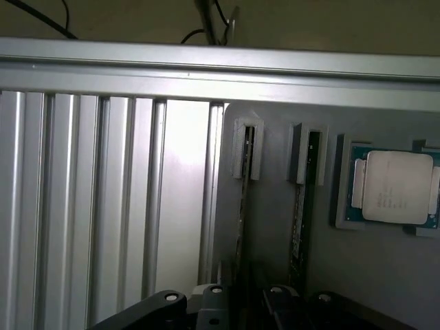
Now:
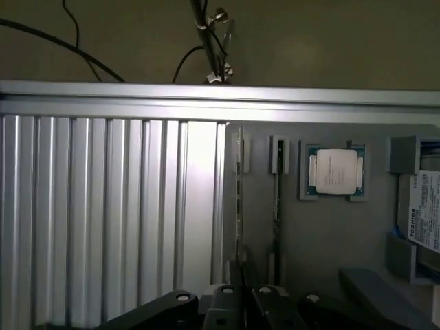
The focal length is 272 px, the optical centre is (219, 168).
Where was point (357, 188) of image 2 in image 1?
[429, 215]
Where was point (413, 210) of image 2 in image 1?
out of view
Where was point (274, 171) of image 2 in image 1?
[300, 180]
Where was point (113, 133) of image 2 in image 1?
[56, 112]
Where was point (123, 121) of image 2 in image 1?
[71, 97]
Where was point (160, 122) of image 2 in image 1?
[125, 100]
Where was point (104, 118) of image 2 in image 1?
[42, 90]
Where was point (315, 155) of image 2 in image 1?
[363, 159]
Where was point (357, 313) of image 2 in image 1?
on the gripper
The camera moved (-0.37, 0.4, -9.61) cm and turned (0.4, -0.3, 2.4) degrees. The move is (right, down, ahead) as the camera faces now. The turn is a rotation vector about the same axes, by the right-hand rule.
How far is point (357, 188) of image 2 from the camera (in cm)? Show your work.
Same point in image 1: (429, 215)
Lens distortion: small
With the camera's turn undone = (429, 215) rotated by (-0.4, 0.3, -2.4) degrees = (433, 208)
Shift in x = 433 - 357 = 76 px
Pixels from centre = 433 - 219 = 214 px
Depth = (focal length * move right - pixels from centre * move ahead) / shift = (272 * (-0.37) - 214 * (-9.61)) / 76 = (-100.64 - (-2056.54)) / 76 = 1955.9 / 76 = 25.7 cm
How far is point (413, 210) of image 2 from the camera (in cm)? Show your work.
Same point in image 1: out of view, so can't triangulate
Depth ~ 23.0 cm
